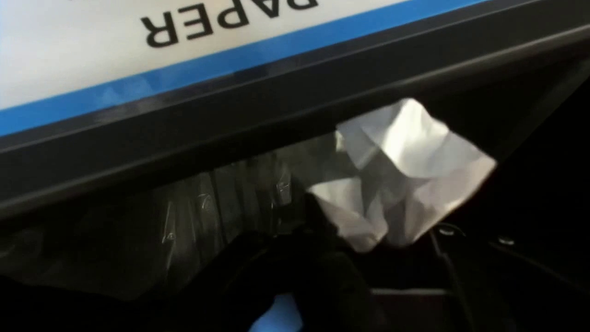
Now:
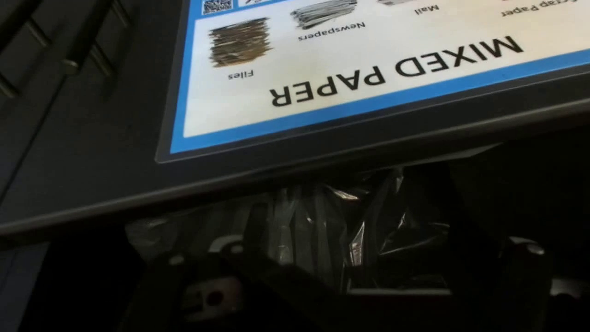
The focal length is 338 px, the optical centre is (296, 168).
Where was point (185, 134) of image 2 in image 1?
[3, 104]
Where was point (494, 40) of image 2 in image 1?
out of view
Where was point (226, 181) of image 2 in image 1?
[81, 185]
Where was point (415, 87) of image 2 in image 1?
[362, 13]
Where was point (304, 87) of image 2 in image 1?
[197, 14]
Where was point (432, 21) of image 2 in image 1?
out of view
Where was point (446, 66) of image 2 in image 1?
out of view
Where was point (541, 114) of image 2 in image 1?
[525, 51]
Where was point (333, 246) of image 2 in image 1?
[263, 186]
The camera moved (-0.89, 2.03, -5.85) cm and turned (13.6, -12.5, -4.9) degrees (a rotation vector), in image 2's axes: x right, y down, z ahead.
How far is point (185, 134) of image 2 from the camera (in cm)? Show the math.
Same point in image 1: (3, 104)
Lens distortion: small
With the camera's turn undone = (3, 104) rotated by (-13.6, 12.5, 4.9) degrees = (120, 170)
Disparity in x = 120 - 185 = -65 px
Pixels from centre = 120 - 296 = -176 px
Depth = (focal length * move right - pixels from centre * move ahead) / disparity = (338 * (-0.89) - (-176) * (-5.85)) / (-65) = (-300.82 - 1029.6) / (-65) = -1330.42 / (-65) = 20.5 cm
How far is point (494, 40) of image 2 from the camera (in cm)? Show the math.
Same point in image 1: out of view, so can't triangulate
Depth by eye ≈ 20.4 cm
